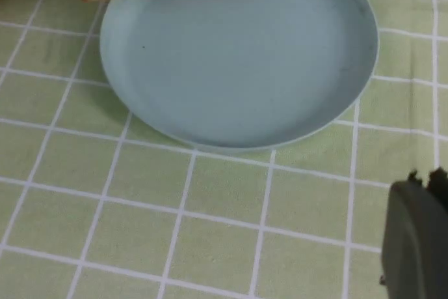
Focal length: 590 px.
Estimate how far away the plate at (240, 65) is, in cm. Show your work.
Actual span: about 18.4 cm
Opposite edges: (123, 103), (368, 3)
Apparent span = sqrt((368 - 123)^2 + (103 - 3)^2) = 265 px
Distance from the camera = focal length * actual span / apparent span = 590 * 18.4 / 265 = 41.0 cm
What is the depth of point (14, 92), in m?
0.41
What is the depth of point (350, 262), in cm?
32.6
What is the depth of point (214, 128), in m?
0.38
